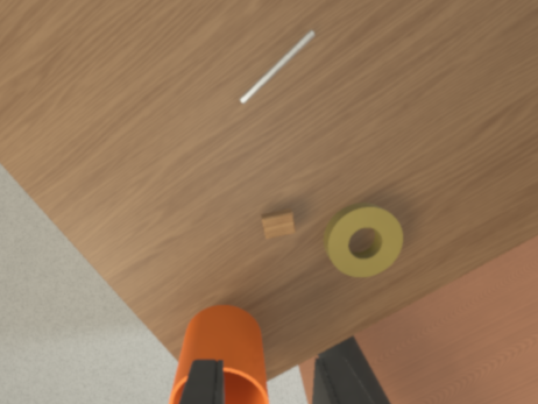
### Could you tell me how far to the left or right the block at pixel <278, 222> is from the fingers (centimeters)?
right by 3.1 cm

### how far do I still have to push forward to be even with the driver bit at pixel <277, 66>
[centimeters]
~23.3 cm

### What advance is still needed to bring the fingertips level with the roll of tape at pixel <372, 255> (centimeters)?
~22.3 cm

### For the next grasp on the roll of tape at pixel <372, 255>, shift left or shift right?
right

